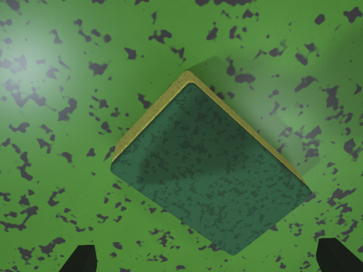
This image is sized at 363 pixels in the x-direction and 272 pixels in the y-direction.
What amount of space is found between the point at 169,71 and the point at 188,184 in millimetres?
60

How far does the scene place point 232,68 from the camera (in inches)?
6.86

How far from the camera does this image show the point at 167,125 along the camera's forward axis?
0.155 m

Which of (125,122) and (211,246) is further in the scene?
(211,246)

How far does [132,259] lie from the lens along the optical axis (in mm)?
230

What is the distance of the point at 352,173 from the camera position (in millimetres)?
210

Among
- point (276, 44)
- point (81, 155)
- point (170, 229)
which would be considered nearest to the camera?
point (276, 44)

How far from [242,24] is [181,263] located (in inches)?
6.52

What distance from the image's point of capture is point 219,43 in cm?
16.8

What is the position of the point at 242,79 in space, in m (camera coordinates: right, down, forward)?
(0.033, -0.031, 0.177)

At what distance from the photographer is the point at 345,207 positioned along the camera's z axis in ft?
0.728

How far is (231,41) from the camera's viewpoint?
0.168m

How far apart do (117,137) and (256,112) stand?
0.081m

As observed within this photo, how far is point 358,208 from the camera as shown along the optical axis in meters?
0.223

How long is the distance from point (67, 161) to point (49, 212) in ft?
0.131

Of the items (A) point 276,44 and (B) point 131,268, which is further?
(B) point 131,268

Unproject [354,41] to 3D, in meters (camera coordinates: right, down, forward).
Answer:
(0.091, -0.050, 0.172)
